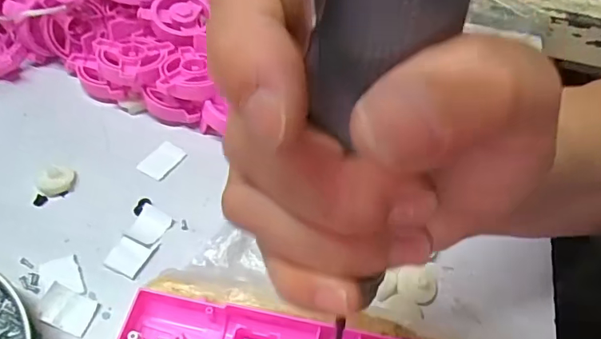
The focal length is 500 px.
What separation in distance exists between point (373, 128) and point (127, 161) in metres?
0.281

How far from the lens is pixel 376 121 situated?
9.0cm

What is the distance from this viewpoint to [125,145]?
348mm

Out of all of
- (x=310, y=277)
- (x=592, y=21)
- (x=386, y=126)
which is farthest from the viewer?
(x=592, y=21)

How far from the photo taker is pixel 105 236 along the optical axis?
0.304 m

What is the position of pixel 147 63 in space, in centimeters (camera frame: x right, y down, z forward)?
(-11.0, -7.6, 35.9)

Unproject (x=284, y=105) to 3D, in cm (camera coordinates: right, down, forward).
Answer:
(-0.3, -1.2, 9.2)

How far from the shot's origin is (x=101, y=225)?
309mm

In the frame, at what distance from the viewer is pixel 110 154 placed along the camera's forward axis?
1.127ft

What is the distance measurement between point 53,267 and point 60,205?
0.146 ft

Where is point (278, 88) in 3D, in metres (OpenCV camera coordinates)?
(-0.004, -0.015, 0.092)

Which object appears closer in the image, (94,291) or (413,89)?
(413,89)

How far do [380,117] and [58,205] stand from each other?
0.928ft

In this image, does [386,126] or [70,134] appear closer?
[386,126]

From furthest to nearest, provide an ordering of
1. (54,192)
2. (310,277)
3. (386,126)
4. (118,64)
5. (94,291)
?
(118,64) > (54,192) > (94,291) > (310,277) > (386,126)

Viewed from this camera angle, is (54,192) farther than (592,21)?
No

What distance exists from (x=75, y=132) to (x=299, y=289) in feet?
0.932

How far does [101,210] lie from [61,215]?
0.079 ft

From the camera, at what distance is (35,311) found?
27.0 cm

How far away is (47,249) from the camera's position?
0.975ft

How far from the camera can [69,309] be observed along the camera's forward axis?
27.4 centimetres

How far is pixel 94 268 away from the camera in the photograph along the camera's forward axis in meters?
0.292

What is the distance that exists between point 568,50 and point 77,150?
0.434m
